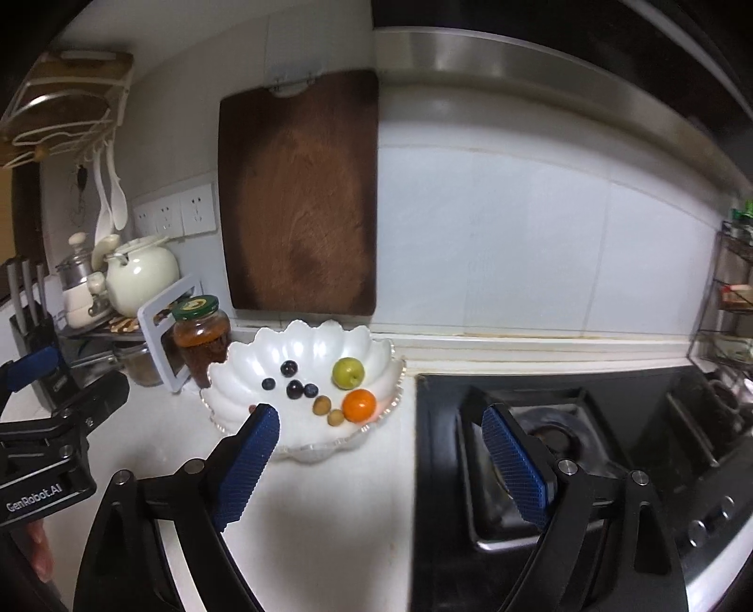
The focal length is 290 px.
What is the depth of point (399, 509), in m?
0.262
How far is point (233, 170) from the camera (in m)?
0.379
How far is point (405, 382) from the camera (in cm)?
46.0
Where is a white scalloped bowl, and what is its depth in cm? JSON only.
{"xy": [231, 411], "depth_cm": 35.4}
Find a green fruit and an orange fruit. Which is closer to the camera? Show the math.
Green fruit: at (348, 373), depth ~ 41.5 cm
Orange fruit: at (359, 404), depth ~ 35.8 cm
Compare the depths: 35.8 < 41.5
Closer to the camera: orange fruit
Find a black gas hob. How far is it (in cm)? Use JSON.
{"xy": [610, 426], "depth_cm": 26.9}
